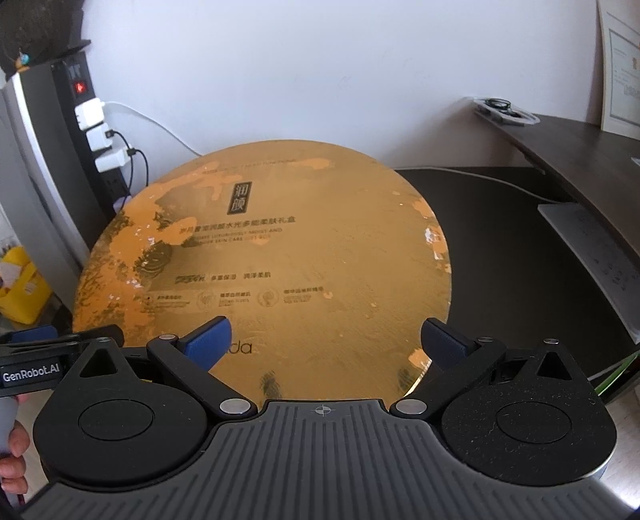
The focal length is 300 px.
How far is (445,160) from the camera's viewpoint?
54.5 centimetres

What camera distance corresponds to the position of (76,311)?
20.2cm

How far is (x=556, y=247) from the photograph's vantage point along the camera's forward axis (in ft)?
1.154

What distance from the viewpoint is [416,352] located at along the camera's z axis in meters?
0.173

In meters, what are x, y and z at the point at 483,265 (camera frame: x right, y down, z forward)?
(0.200, 0.015, 0.346)

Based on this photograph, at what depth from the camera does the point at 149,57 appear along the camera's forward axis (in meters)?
0.388

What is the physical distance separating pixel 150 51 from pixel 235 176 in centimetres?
36.9

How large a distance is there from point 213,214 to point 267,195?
5.6 centimetres

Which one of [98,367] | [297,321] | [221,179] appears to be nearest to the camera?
[98,367]

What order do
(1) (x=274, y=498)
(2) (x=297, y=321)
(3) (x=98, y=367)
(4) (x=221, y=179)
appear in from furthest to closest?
(4) (x=221, y=179), (2) (x=297, y=321), (3) (x=98, y=367), (1) (x=274, y=498)

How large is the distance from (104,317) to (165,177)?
0.199 metres

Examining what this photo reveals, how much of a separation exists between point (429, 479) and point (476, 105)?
0.585 meters

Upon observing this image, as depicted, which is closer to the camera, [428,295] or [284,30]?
[428,295]

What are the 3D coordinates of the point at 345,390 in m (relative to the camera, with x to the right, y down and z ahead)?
(0.010, 0.076, 0.153)

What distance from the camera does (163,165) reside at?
0.537 m

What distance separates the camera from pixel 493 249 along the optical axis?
1.199 ft

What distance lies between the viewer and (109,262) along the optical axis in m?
0.239

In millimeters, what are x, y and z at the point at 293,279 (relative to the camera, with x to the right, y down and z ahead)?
(-25, 19, 218)

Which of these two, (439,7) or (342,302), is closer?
(342,302)

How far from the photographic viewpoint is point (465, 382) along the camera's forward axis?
0.065m

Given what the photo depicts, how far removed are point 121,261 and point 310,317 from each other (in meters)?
0.196

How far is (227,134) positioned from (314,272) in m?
0.410

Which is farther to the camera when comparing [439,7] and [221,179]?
[439,7]
